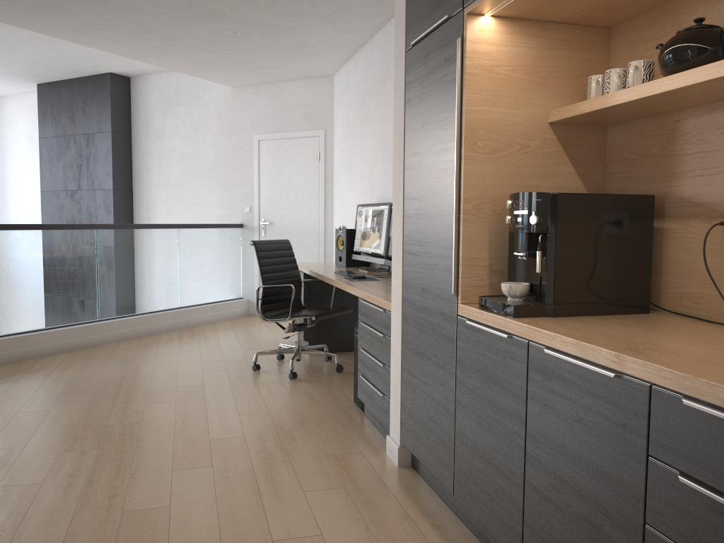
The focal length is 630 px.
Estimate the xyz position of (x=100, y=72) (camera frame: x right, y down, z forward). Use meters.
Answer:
(-3.33, -2.53, 7.97)

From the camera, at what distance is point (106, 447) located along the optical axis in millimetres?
3151

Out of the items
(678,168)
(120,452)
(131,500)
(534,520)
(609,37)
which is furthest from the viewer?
(120,452)

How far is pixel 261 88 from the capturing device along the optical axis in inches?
283

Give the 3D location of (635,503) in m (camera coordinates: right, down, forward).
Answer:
(0.61, 0.52, 1.40)

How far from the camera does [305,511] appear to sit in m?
2.48

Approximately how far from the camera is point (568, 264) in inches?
77.6

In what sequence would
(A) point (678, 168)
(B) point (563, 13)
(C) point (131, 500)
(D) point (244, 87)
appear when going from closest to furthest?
(A) point (678, 168) < (B) point (563, 13) < (C) point (131, 500) < (D) point (244, 87)

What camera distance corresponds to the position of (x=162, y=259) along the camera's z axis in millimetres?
6431

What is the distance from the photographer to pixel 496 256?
7.55 feet

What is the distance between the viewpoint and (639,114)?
212 cm

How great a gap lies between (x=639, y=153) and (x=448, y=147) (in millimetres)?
672

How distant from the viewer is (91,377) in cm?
455

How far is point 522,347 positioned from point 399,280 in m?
1.11

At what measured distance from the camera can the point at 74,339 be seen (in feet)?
17.9

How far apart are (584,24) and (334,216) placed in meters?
4.65

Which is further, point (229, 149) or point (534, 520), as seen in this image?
point (229, 149)

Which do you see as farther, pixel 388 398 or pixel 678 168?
pixel 388 398

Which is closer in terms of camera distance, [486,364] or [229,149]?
[486,364]

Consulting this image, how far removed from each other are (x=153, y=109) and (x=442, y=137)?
21.7 feet

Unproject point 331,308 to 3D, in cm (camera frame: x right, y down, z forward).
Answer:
(-24, 28, 480)

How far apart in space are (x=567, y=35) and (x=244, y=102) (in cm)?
557

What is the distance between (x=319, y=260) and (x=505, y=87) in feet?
15.9
